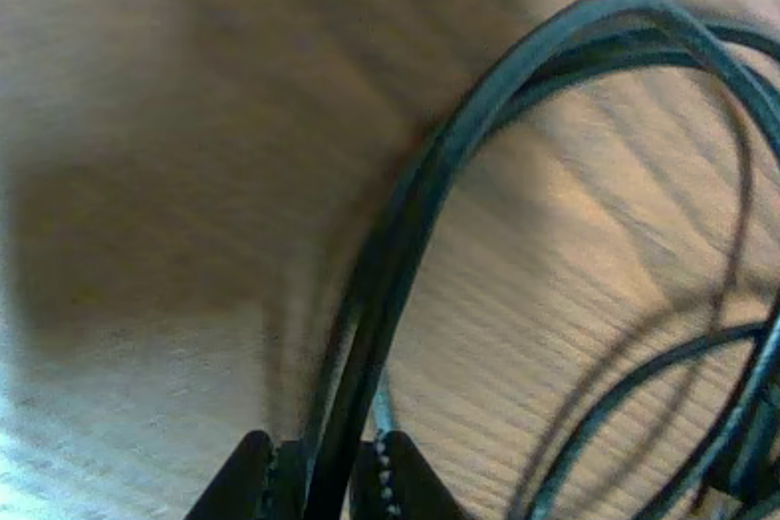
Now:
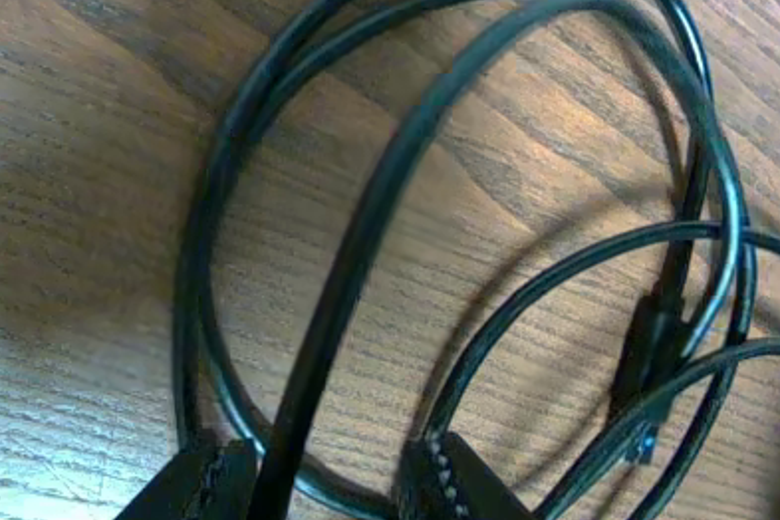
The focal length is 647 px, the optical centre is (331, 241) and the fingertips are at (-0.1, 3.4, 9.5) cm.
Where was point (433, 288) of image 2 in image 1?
[568, 343]
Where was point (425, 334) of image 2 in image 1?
[556, 387]
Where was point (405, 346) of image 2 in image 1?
[535, 395]
